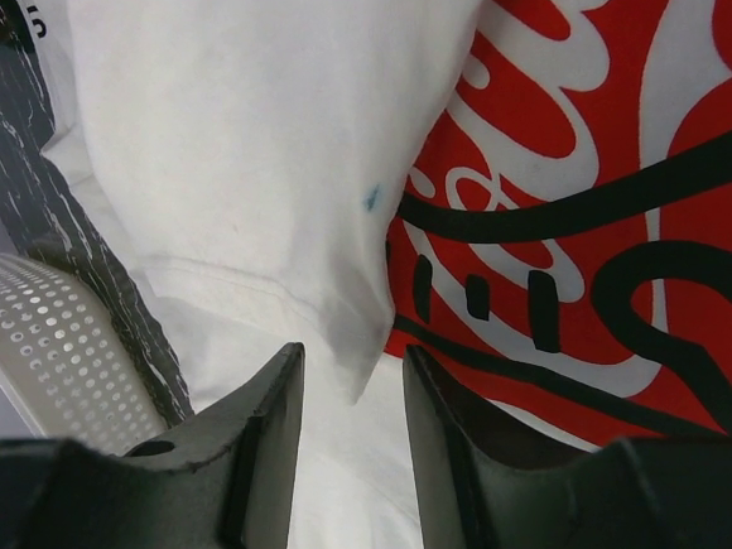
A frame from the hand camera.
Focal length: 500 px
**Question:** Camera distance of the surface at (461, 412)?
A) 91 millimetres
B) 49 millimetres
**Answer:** A) 91 millimetres

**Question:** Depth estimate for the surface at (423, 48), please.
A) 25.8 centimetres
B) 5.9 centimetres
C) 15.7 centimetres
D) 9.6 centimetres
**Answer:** D) 9.6 centimetres

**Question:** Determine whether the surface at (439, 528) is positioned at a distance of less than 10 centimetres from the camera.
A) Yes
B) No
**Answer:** A) Yes

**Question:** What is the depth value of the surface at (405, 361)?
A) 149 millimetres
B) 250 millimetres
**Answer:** A) 149 millimetres

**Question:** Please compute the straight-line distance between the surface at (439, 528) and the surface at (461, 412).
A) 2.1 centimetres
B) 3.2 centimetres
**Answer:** A) 2.1 centimetres

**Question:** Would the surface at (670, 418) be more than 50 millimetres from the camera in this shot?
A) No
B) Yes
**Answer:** B) Yes

